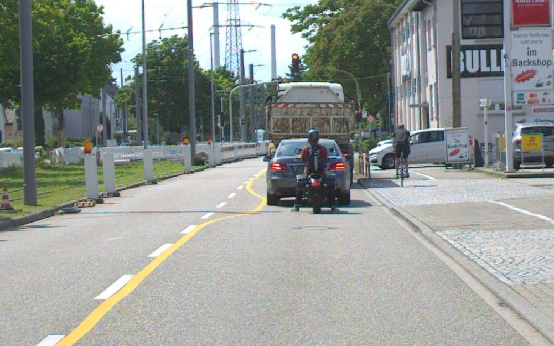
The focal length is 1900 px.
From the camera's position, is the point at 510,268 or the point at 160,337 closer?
the point at 160,337

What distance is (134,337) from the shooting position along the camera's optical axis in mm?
14189

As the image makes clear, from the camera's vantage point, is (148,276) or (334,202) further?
(334,202)

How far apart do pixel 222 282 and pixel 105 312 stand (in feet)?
10.6

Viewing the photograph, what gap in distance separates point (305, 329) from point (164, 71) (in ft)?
198

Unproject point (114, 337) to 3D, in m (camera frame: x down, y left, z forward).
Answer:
(1.21, 1.21, 14.13)

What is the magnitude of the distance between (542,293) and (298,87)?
43.7 metres

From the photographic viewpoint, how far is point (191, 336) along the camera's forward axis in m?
14.2

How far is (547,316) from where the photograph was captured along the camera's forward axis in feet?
50.5

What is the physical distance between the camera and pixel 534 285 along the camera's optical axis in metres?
18.3

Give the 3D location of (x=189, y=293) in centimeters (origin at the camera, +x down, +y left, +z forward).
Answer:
(113, 83, 1791)

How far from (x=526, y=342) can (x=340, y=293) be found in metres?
4.27

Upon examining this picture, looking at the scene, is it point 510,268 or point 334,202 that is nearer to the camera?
point 510,268

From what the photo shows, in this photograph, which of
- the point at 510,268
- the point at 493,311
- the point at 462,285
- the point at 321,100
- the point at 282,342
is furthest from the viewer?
the point at 321,100

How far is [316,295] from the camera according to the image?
17.7 m

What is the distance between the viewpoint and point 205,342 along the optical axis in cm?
1383

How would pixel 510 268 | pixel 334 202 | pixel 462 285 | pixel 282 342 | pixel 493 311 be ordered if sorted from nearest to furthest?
pixel 282 342 → pixel 493 311 → pixel 462 285 → pixel 510 268 → pixel 334 202

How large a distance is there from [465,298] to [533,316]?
165 centimetres

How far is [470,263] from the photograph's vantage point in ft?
72.6

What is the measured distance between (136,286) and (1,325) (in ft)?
10.3

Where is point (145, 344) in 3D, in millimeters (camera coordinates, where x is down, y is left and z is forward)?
(1233, 952, 13758)

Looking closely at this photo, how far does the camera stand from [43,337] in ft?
46.4

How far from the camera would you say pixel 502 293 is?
18.2 m
